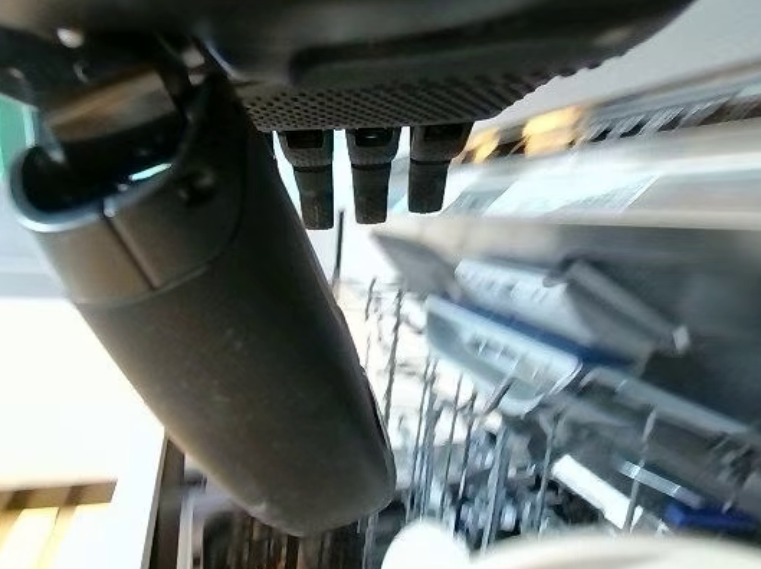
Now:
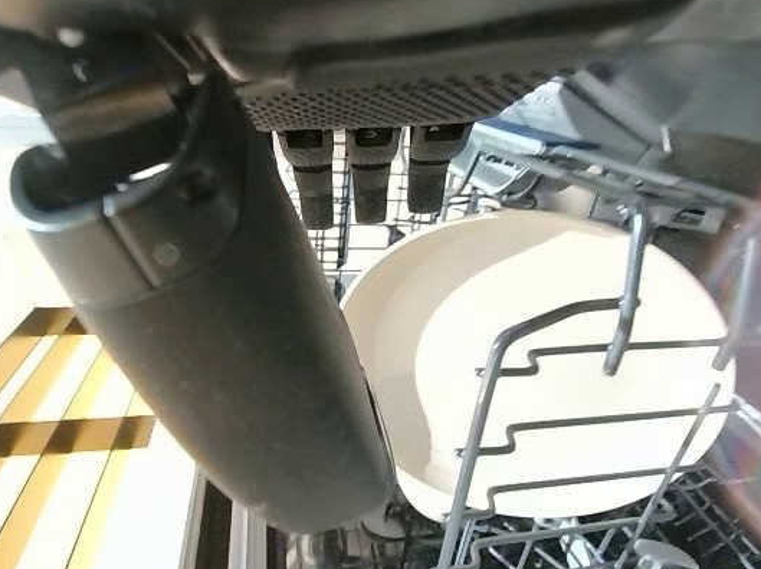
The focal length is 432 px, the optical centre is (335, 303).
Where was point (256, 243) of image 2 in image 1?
on the gripper
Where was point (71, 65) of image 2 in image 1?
on the gripper
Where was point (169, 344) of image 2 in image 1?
on the gripper
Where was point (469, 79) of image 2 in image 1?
on the gripper
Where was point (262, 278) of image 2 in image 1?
on the gripper
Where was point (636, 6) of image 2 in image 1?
on the gripper
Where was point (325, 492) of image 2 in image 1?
on the gripper
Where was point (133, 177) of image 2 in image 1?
on the gripper
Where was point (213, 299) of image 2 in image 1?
on the gripper
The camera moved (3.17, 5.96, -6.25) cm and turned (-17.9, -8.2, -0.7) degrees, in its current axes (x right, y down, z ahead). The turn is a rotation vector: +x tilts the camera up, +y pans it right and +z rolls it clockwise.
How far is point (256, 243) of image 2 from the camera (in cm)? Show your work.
Match in image 1: it moves with the camera, so can't triangulate
Estimated depth ≈ 5.7 cm
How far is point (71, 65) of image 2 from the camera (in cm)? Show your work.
Match in image 1: it moves with the camera, so can't triangulate
Estimated depth ≈ 4.5 cm
